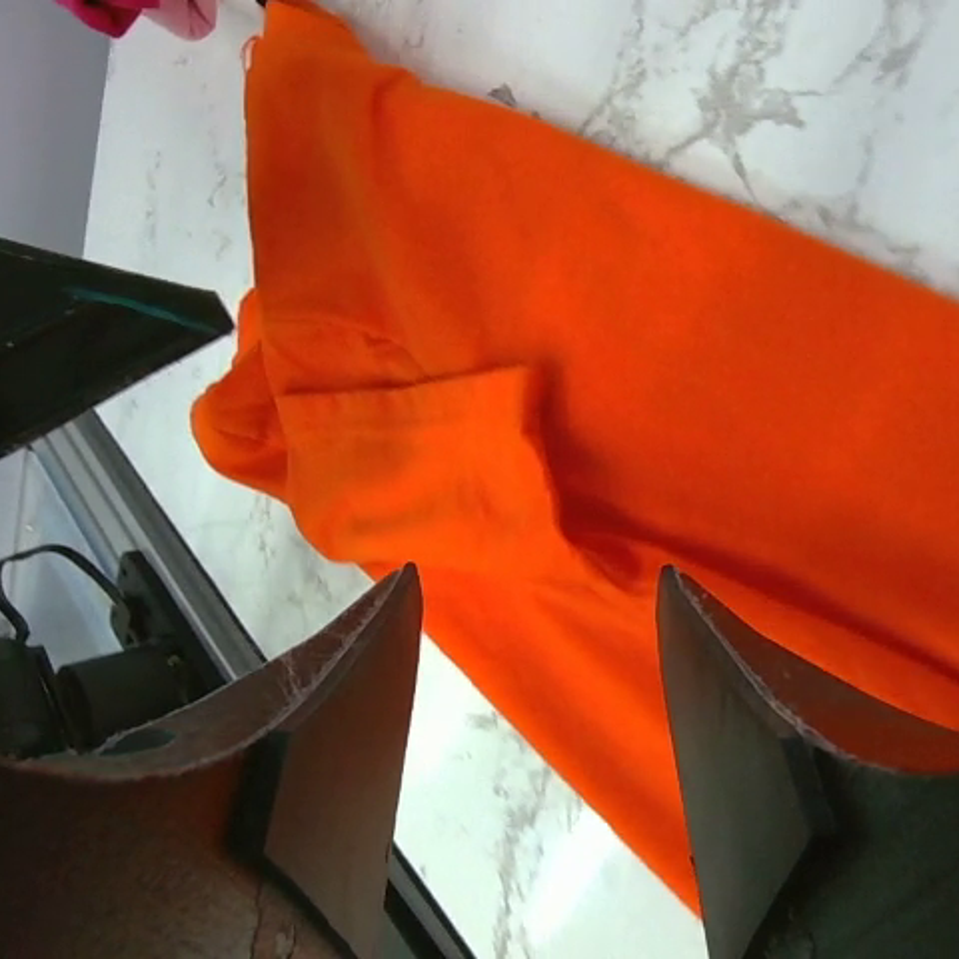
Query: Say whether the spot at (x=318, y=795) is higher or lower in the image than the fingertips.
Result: lower
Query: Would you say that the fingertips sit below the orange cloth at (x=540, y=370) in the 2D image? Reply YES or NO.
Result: YES
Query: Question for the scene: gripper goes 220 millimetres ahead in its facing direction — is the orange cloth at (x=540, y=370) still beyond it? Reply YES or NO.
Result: NO
